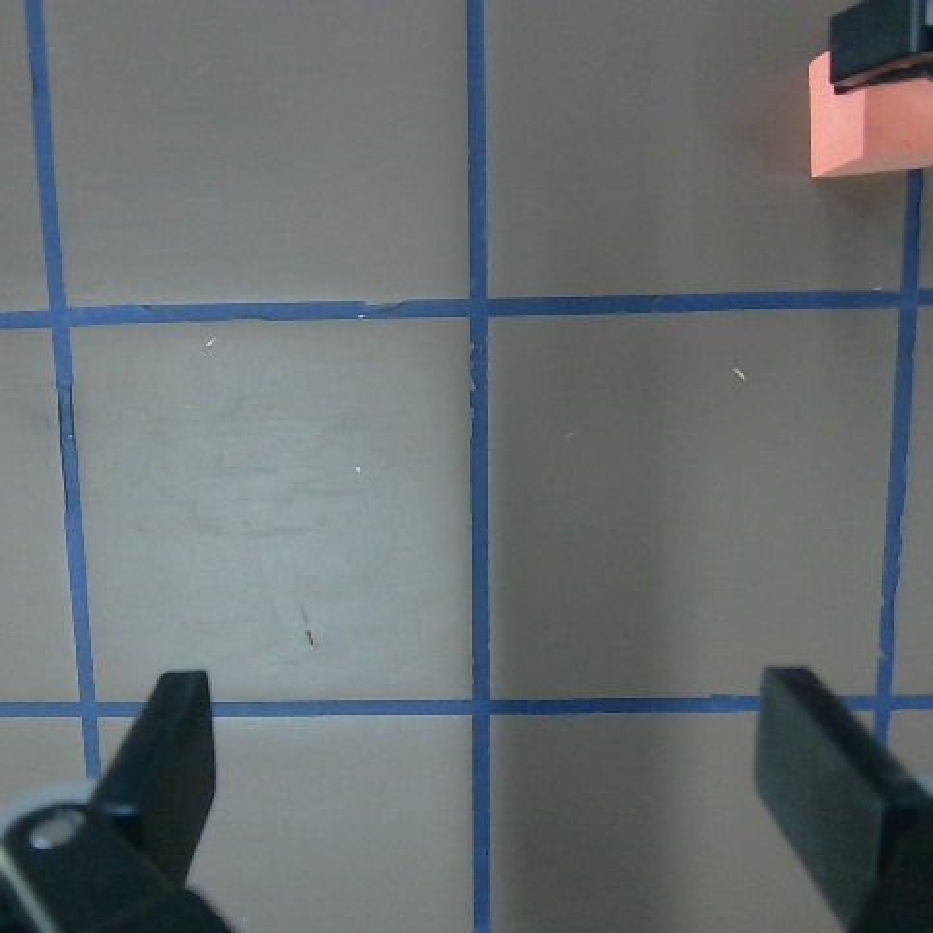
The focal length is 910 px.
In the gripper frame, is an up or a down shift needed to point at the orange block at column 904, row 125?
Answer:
It's up in the gripper's frame.
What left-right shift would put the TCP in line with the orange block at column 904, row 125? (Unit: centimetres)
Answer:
Just about 21.4 centimetres to the right.
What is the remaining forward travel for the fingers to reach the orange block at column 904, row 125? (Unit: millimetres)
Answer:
It's 314 millimetres.
